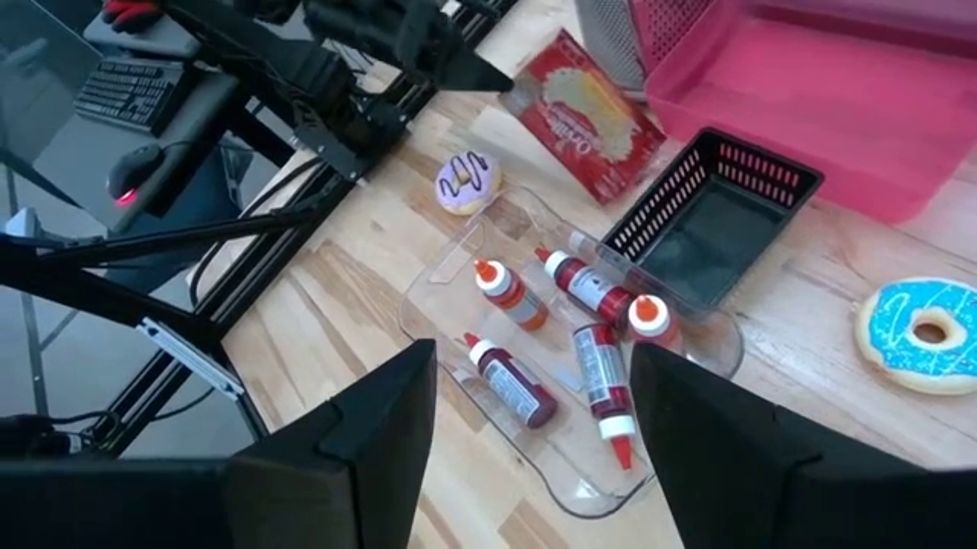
**Which side of the blue-iced donut are the jaws on in the picture, left or right?**
left

**For horizontal centring in the photo, must the white cap located at (652, 328) travel left or right?**
left

**Hey, in this wrist-cam shot, is the white cap located at (652, 328) down or up from the popcorn packet?**
down

**Toward which side edge of the image should the small black basket located at (721, 203) be moved to line up with the gripper?**
left

**Where the popcorn packet is the reference, is the blue-iced donut right or left of it in the photo?**
right

**The white cap located at (652, 328) stays where it is. Does the small black basket located at (721, 203) need to move up or down in the image to get there?**
down

**Does the popcorn packet need to move down or up in the image so that it reaches the blue-iced donut?**
down

